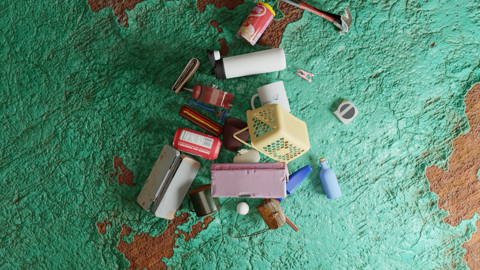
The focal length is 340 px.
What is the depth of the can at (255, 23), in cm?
105.5
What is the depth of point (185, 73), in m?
1.04
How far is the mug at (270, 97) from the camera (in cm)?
107.2
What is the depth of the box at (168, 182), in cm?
111.0
